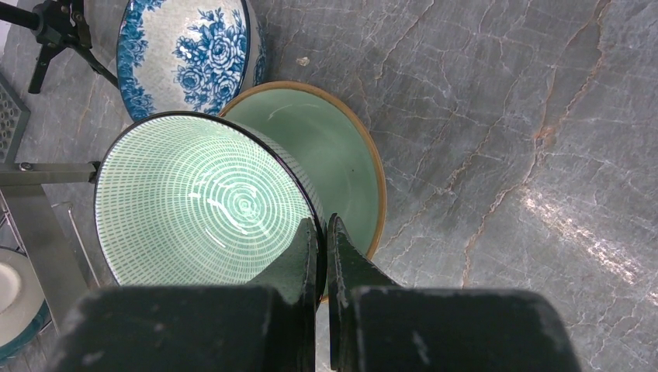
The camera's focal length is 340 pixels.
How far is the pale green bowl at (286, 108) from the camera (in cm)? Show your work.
Actual size ≈ 9.0 cm
Edges: (259, 86), (385, 212)
Size in pixels = sqrt((385 - 259)^2 + (212 - 86)^2) = 178 px
Distance = focal length * actual size / size in pixels = 340 * 9.0 / 178 = 17.2 cm
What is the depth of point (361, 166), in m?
0.161
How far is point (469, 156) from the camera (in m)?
0.193
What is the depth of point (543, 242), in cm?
18.0
